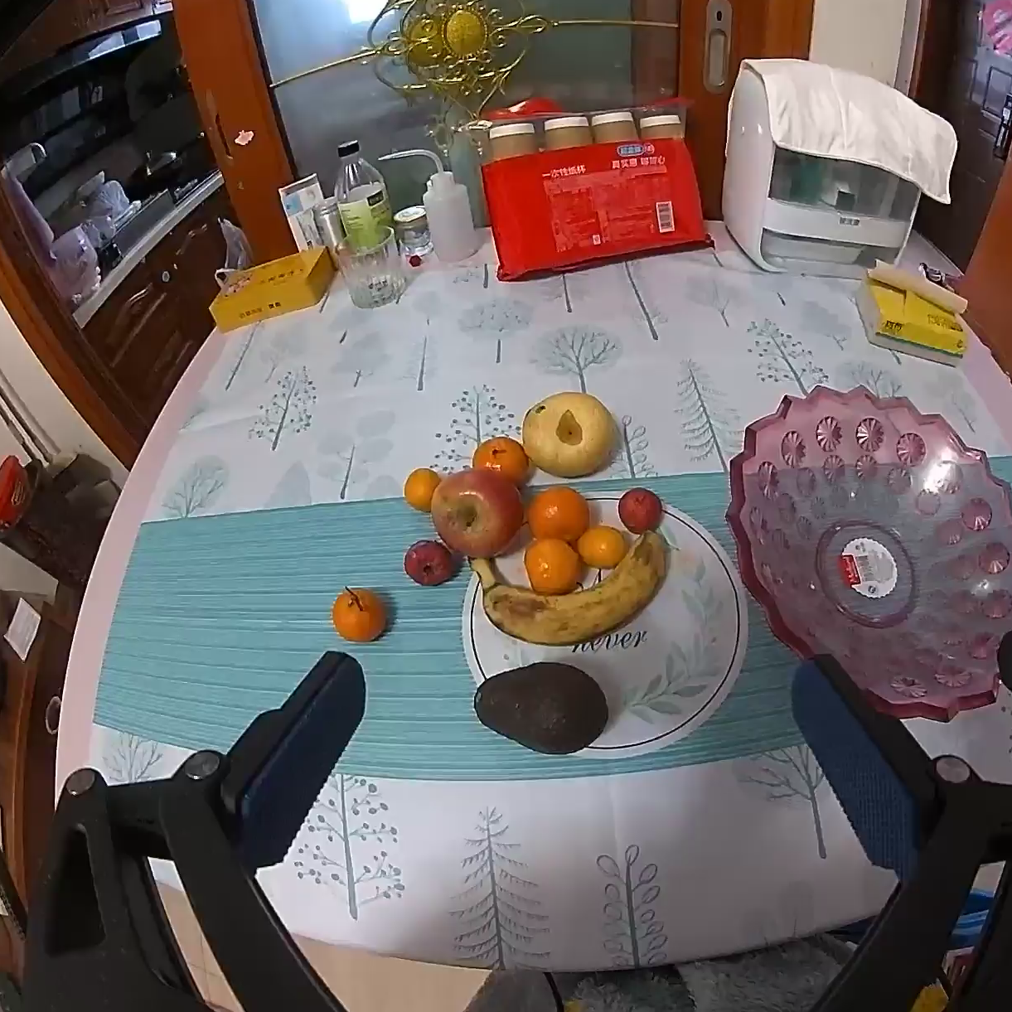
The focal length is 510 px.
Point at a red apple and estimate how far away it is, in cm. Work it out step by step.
Position in the image: (478, 510)
Edges: (430, 513), (524, 513)
Size in the image = 524 - 430 = 94 px
Physical size ~ 6.6 cm
Distance from the camera = focal length * physical size / size in the image = 510 * 6.6 / 94 = 35.8 cm
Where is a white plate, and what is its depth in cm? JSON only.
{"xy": [690, 656], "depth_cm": 34.0}
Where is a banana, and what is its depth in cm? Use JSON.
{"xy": [576, 607], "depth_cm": 33.1}
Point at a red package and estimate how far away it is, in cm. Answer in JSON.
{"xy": [597, 207], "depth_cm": 54.5}
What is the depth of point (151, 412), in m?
1.12
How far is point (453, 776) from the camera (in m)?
0.30
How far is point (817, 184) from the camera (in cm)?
48.5
